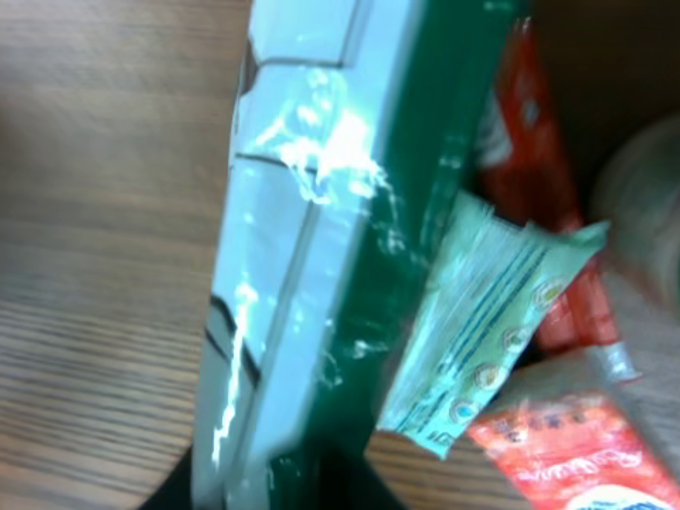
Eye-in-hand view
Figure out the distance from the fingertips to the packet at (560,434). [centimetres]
Approx. 11.5 centimetres.

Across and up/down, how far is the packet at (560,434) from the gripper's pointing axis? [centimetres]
Right by 9.6 centimetres / down by 4.7 centimetres.

